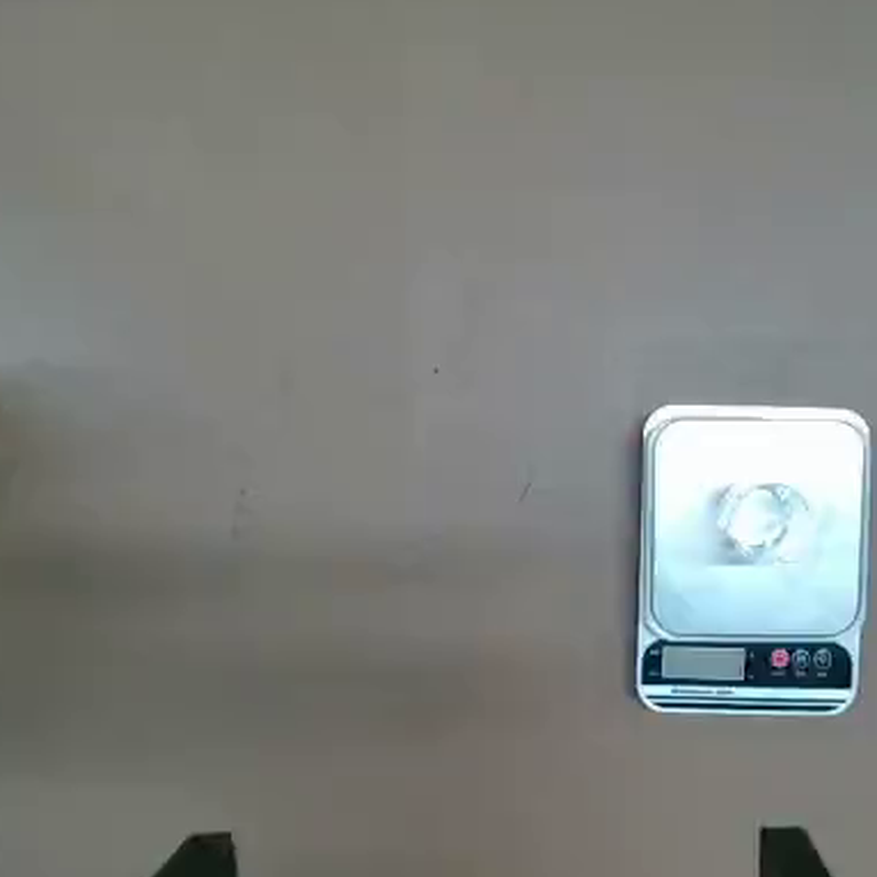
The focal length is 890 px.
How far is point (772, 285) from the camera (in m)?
0.584
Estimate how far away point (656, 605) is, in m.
0.572
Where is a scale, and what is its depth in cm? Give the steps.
Location: (752, 564)
Opposite edges: (749, 712), (757, 407)
Span in pixels = √((757 − 749)² + (712 − 407)²) = 305 px
Physical span ≈ 20.1 cm
Distance from the camera = focal length × physical span ÷ span in pixels = 890 × 20.1 ÷ 305 = 58.7 cm
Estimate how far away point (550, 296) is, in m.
0.586
